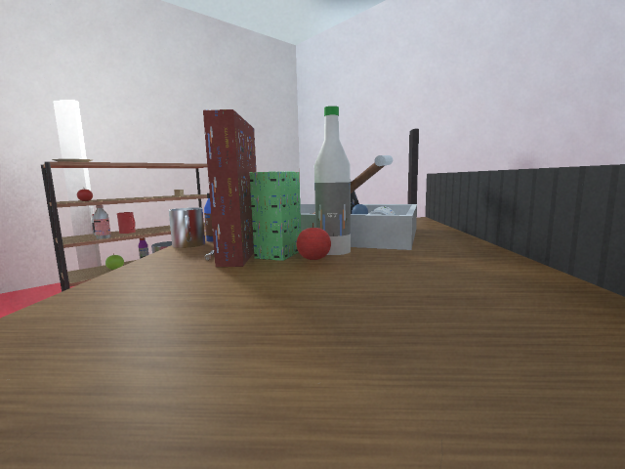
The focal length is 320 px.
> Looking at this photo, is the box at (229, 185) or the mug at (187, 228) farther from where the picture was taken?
the mug
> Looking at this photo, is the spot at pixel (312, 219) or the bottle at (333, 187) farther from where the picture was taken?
the spot at pixel (312, 219)
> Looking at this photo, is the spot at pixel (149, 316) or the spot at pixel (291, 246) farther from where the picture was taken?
the spot at pixel (291, 246)
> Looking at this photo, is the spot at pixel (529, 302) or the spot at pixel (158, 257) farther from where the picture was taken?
the spot at pixel (158, 257)
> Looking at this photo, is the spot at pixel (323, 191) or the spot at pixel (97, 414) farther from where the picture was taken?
the spot at pixel (323, 191)
